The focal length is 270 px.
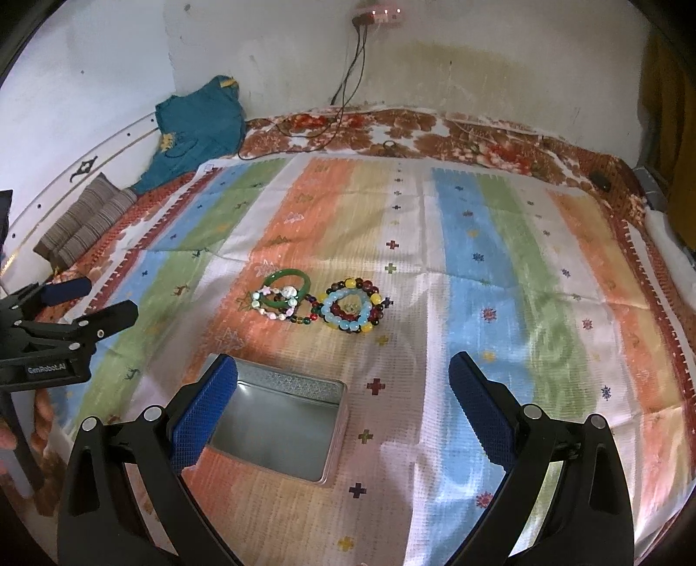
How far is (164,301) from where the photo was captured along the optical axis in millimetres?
369

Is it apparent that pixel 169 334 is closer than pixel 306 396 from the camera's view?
No

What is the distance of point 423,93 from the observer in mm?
746

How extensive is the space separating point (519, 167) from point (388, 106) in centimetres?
50.8

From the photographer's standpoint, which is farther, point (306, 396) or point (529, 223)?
point (529, 223)

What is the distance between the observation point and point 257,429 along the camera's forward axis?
242 mm

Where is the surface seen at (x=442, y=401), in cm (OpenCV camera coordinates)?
(10.0, 12.4, 25.2)

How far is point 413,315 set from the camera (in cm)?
33.2

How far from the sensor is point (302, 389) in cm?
24.3

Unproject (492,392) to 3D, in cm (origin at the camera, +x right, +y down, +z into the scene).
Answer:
(5.0, 3.7, 7.8)

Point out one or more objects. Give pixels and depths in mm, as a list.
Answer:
- tin (279,425): 245 mm

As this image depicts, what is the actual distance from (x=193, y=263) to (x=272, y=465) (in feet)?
1.185

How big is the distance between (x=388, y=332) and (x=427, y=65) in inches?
35.74

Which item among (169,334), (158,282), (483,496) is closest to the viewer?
(483,496)

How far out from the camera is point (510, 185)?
56.4 centimetres

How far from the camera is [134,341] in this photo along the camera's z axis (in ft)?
1.026

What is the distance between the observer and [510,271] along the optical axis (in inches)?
14.52

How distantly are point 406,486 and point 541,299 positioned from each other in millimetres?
322
